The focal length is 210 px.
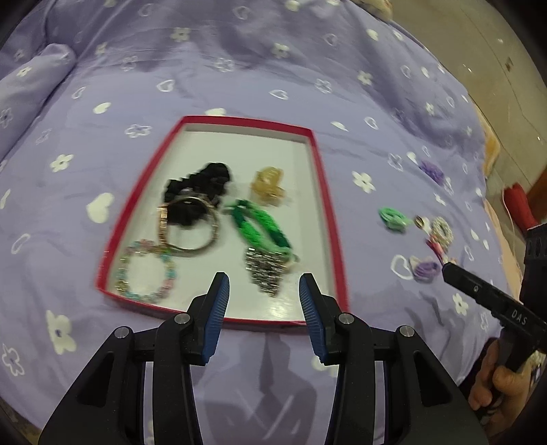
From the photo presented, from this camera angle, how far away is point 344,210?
0.26 m

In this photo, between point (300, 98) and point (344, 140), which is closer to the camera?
point (344, 140)

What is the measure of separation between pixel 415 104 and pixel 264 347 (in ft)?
2.30

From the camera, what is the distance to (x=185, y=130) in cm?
30.2

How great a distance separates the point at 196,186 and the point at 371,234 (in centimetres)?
22.2

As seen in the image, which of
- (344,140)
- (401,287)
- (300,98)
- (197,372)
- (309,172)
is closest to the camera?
(197,372)

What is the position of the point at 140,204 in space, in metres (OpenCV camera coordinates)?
(-0.137, -0.023, 0.205)

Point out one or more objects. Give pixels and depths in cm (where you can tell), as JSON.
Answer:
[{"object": "black scrunchie", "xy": [202, 185], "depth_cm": 22.4}, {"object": "red-rimmed tray", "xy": [327, 192], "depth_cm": 23.1}, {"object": "gold bangle watch", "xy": [186, 226]}, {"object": "green braided bracelet", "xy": [260, 228]}, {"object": "pastel bead bracelet", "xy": [145, 270]}]

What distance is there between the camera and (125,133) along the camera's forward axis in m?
0.26

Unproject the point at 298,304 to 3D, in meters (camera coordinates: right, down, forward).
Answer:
(0.030, 0.071, 0.177)

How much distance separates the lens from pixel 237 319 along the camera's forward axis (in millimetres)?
139

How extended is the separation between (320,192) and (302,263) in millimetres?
94

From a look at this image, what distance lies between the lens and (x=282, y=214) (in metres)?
0.24

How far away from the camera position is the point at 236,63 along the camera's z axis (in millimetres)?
375

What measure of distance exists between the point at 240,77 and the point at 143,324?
47.0cm

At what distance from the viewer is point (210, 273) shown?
18.3cm

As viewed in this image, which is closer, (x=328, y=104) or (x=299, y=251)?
(x=299, y=251)

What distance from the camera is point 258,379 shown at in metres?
0.12
